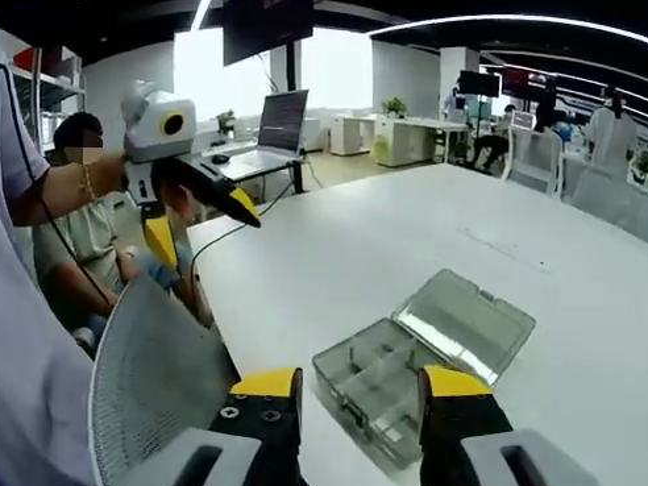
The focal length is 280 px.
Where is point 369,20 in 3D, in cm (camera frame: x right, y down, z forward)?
(74.7, -429.1, 402.5)

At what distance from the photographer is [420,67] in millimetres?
5285

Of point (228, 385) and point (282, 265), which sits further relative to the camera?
point (282, 265)

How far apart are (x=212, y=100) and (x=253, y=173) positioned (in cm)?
404.5

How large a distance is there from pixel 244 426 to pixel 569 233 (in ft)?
3.02

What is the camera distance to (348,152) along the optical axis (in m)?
4.92

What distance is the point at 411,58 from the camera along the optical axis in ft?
16.78

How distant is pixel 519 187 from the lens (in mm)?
972

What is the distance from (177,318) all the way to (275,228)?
42.2cm

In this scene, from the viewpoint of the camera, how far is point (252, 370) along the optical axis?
338 millimetres

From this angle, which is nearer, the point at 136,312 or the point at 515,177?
the point at 136,312

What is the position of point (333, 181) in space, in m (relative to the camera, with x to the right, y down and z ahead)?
(0.126, -0.824, 3.640)

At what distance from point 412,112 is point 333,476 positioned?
6.64 m

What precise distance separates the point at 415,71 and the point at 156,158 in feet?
22.12

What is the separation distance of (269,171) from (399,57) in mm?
5944

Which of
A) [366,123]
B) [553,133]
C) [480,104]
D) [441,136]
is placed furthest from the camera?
[366,123]

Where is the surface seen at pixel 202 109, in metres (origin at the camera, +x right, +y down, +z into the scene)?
(-2.034, -2.153, 3.861)

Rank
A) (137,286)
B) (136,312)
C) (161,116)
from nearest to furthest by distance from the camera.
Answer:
(161,116) → (136,312) → (137,286)

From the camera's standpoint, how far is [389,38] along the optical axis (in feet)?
15.49

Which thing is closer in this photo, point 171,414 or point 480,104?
point 171,414

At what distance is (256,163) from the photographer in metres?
0.96

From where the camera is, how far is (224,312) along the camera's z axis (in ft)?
1.45

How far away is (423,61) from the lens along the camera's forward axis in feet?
17.19
